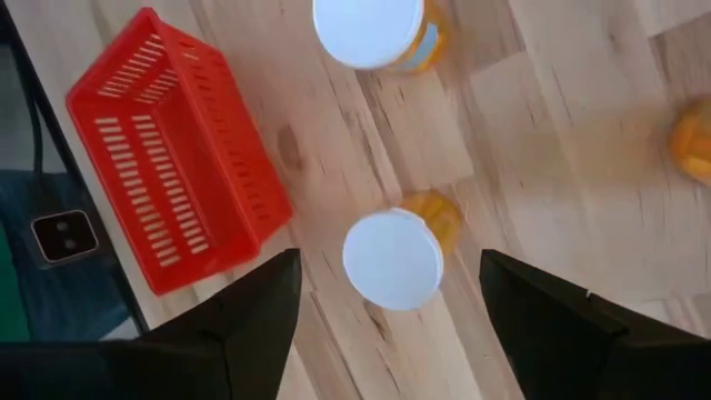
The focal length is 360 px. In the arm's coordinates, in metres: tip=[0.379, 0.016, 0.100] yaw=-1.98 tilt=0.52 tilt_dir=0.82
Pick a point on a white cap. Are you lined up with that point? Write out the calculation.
White cap: at (393, 260)
Spot straight below the gripper: (471, 201)
Offset right in the picture ≈ -0.018 m
Offset up in the picture ≈ -0.016 m
Picture right, in the arm's axes = (cos(yaw), sin(yaw)) = (cos(-1.98), sin(-1.98)) = (-0.398, -0.917)
Picture up, in the arm's axes = (-sin(yaw), cos(yaw)) = (0.917, -0.398)
Move = offset right * picture right + offset up * picture up = -0.018 * (-0.398, -0.917) + (-0.016) * (0.917, -0.398) = (-0.008, 0.023) m
Target = tip + move = (0.379, 0.016) + (-0.008, 0.023) = (0.371, 0.039) m
Distance to move = sqrt((-0.008)^2 + 0.023^2) = 0.024 m
Lined up (within 0.02 m)? 0.024 >= 0.02, so no
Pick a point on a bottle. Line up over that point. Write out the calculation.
Bottle: at (690, 143)
Spot straight below the gripper: (471, 201)
Offset right in the picture ≈ 0.089 m
Offset up in the picture ≈ 0.033 m
Picture right, in the arm's axes = (cos(yaw), sin(yaw)) = (cos(-1.98), sin(-1.98)) = (-0.398, -0.917)
Picture up, in the arm's axes = (-sin(yaw), cos(yaw)) = (0.917, -0.398)
Move = offset right * picture right + offset up * picture up = 0.089 * (-0.398, -0.917) + 0.033 * (0.917, -0.398) = (-0.005, -0.095) m
Target = tip + move = (0.379, 0.016) + (-0.005, -0.095) = (0.374, -0.079) m
Distance to move = sqrt((-0.005)^2 + (-0.095)^2) = 0.095 m
Lined up before moving (within 0.02 m)? 0.095 >= 0.02, so no
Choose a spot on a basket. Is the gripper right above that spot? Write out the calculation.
Basket: at (169, 135)
Spot straight below the gripper: (471, 201)
Offset right in the picture ≈ -0.232 m
Offset up in the picture ≈ 0.036 m
Picture right, in the arm's axes = (cos(yaw), sin(yaw)) = (cos(-1.98), sin(-1.98)) = (-0.398, -0.917)
Picture up, in the arm's axes = (-sin(yaw), cos(yaw)) = (0.917, -0.398)
Move = offset right * picture right + offset up * picture up = -0.232 * (-0.398, -0.917) + 0.036 * (0.917, -0.398) = (0.125, 0.198) m
Target = tip + move = (0.379, 0.016) + (0.125, 0.198) = (0.504, 0.214) m
Distance to move = sqrt(0.125^2 + 0.198^2) = 0.234 m
Lined up (within 0.02 m)? 0.234 >= 0.02, so no
